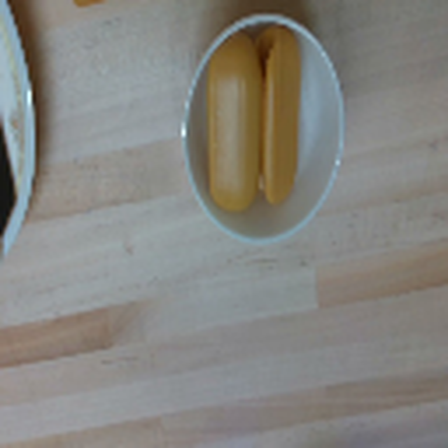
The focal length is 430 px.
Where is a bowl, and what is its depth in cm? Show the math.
Pixel: (320, 145)
Edge pixels: (183, 129), (341, 129)
Size in pixels = 341 - 183 = 158 px
True size ≈ 11.2 cm
Depth = focal length * true size / size in pixels = 430 * 11.2 / 158 = 30.5 cm
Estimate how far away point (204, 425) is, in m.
0.46
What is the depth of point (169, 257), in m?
0.39
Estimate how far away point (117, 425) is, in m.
0.46
